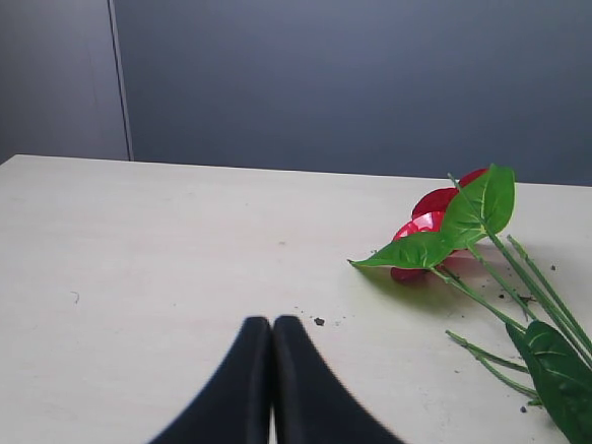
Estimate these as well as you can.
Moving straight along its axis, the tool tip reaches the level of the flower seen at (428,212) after 0.361 m.
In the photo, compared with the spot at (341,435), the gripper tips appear higher.
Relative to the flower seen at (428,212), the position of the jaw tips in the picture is lower.
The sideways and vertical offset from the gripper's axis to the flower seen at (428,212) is 0.157 m right and 0.092 m down.
